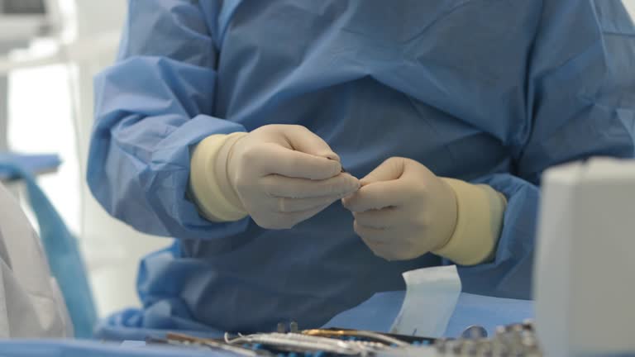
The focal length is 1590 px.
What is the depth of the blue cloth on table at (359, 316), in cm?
134.4
